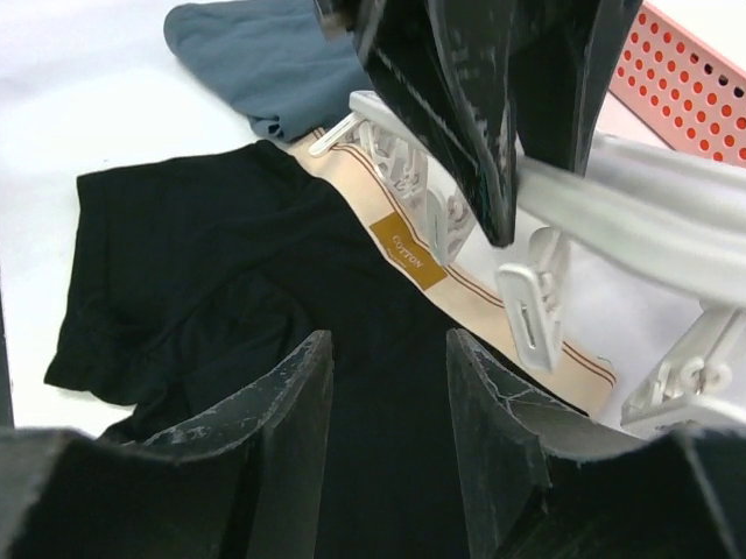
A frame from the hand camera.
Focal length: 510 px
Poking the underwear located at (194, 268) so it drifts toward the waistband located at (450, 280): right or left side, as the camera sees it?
Left.
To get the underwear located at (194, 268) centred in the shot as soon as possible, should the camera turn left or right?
Left.
